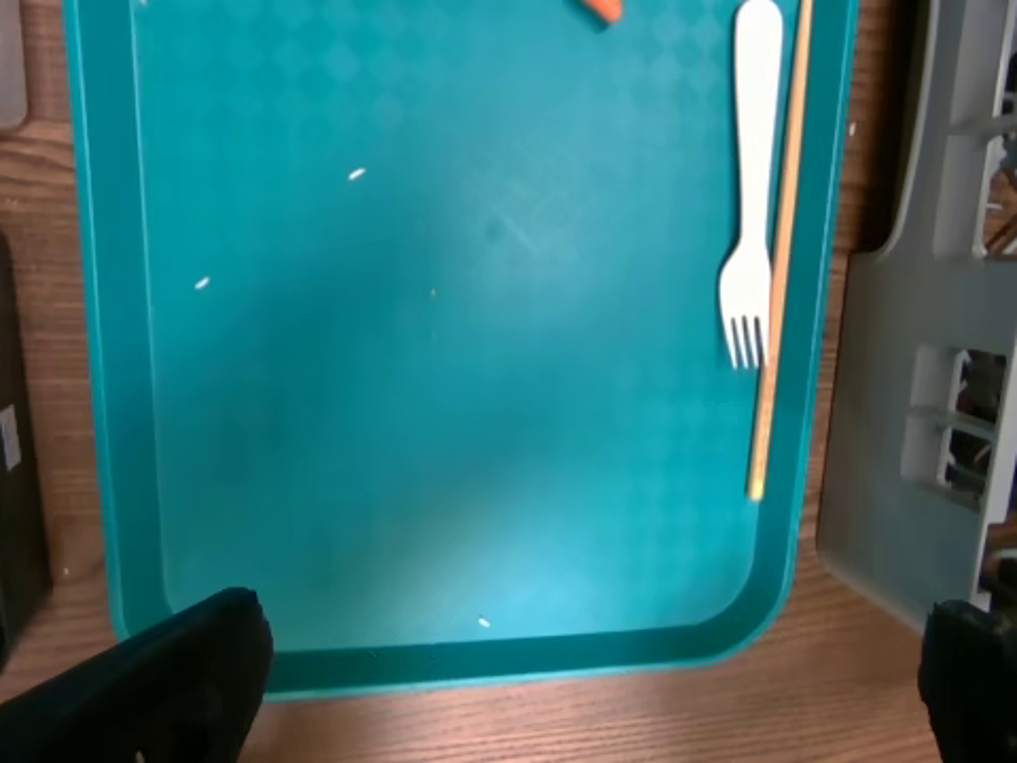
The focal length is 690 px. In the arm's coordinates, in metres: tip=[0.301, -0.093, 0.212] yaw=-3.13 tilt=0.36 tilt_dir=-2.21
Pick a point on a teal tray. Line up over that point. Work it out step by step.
Teal tray: pixel (422, 401)
Spot straight below the gripper: (483, 377)
Offset right in the image ≈ -0.026 m
Offset up in the image ≈ -0.011 m
Image right, in the arm's axes = (cos(yaw), sin(yaw)) = (cos(-3.13), sin(-3.13)) = (-1.000, -0.012)
Image up, in the arm's axes = (-sin(yaw), cos(yaw)) = (0.012, -1.000)
Move = offset right × image right + offset up × image up = -0.026 × (-1.000, -0.012) + (-0.011) × (0.012, -1.000) = (0.026, 0.011) m
New position = tip + move = (0.301, -0.093) + (0.026, 0.011) = (0.327, -0.082) m
Length of the move = √(0.026² + 0.011²) = 0.028 m
Lined up already (within 0.02 m)? 0.028 ≥ 0.02, so no
